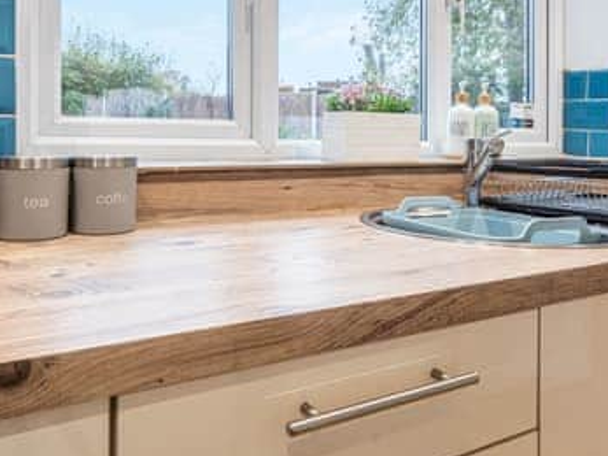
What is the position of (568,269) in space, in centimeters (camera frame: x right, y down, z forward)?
(33, 5, 89)

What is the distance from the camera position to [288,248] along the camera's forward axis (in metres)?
1.01

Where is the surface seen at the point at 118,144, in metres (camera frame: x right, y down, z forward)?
(-0.41, -0.18, 1.39)

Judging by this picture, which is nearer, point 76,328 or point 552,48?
point 76,328

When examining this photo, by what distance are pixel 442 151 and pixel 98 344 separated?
1.63 m

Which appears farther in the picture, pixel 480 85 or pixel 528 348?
pixel 480 85

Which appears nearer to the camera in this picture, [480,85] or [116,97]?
[116,97]

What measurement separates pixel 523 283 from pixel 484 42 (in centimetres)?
156

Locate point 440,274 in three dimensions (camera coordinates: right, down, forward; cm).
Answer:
(16, 5, 83)

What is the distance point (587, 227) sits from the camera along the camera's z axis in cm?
127

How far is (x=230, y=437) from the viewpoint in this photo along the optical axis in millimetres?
587

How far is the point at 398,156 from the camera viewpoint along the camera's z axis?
5.59 ft

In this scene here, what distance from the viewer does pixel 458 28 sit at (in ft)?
6.81

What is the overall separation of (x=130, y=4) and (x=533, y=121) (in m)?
1.51

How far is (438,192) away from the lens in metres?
1.76

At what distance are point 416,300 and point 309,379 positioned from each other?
15 centimetres

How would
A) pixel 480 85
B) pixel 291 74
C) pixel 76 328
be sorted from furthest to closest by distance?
pixel 480 85 > pixel 291 74 > pixel 76 328

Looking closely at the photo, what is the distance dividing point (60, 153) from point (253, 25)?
59cm

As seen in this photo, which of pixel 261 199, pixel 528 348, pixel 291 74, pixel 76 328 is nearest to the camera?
pixel 76 328

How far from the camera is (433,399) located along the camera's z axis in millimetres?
748

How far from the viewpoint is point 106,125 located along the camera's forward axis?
1.38m

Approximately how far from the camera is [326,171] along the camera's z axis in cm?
150

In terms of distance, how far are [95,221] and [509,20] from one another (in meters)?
1.75
